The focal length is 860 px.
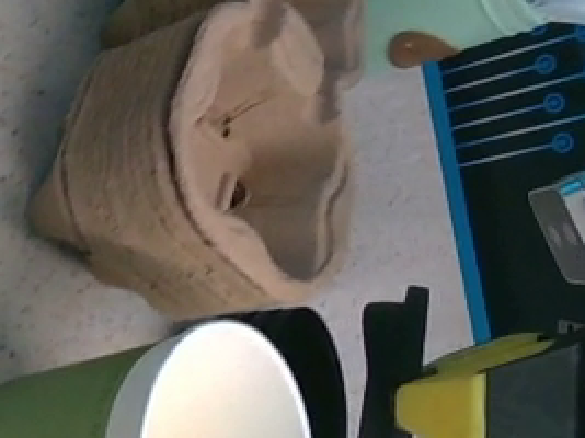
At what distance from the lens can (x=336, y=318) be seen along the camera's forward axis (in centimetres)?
55.5

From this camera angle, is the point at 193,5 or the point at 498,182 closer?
the point at 193,5

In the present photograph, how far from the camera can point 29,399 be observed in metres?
0.273

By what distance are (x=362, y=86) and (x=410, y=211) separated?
108 millimetres

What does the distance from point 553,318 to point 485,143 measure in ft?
0.555

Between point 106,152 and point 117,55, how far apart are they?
0.054m

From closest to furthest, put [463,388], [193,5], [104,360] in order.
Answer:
1. [104,360]
2. [463,388]
3. [193,5]

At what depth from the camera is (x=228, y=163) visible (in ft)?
1.215

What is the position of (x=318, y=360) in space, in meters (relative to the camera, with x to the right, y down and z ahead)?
(0.012, 0.069, 0.432)

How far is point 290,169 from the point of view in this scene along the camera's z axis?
1.223 ft

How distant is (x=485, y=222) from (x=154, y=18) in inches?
20.26

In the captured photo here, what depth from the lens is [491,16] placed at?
1.631ft

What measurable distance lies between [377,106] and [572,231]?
0.349 meters

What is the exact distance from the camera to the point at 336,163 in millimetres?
369

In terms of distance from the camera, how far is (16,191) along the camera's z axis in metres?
0.347

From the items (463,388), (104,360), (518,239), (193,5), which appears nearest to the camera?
(104,360)

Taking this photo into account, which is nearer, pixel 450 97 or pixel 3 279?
pixel 3 279

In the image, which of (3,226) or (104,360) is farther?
(3,226)

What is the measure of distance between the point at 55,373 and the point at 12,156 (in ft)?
0.358

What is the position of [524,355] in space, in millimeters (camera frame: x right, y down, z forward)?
(85, 50, 328)

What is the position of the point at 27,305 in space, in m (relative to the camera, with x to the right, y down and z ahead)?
(-0.108, 0.035, 0.341)

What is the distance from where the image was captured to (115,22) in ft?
1.311

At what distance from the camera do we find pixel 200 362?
0.279 meters
